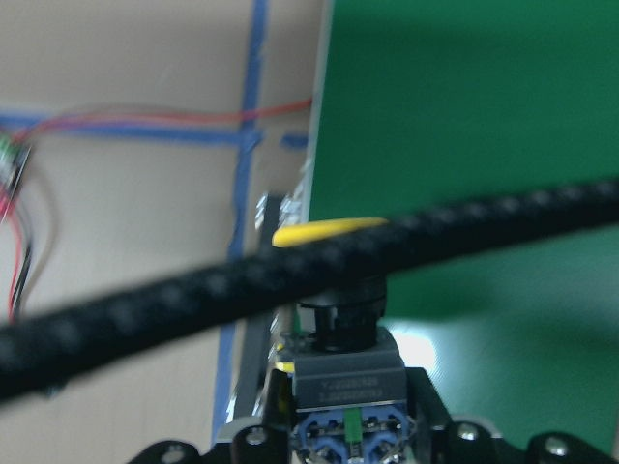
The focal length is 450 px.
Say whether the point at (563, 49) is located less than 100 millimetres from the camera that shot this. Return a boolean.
false
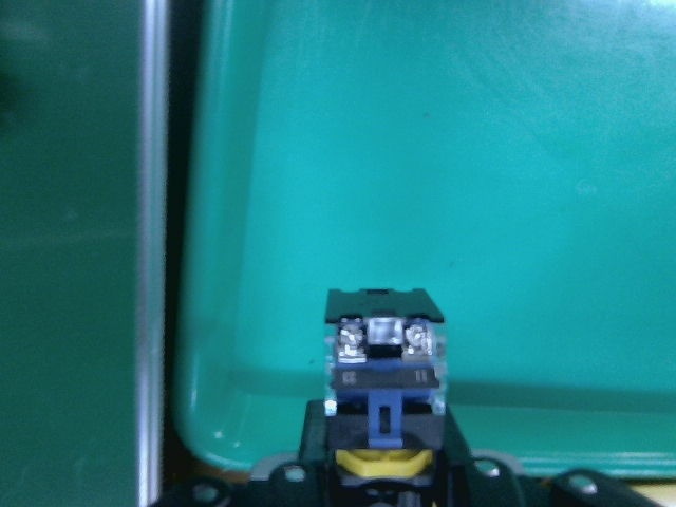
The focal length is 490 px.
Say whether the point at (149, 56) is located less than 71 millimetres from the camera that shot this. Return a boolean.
false
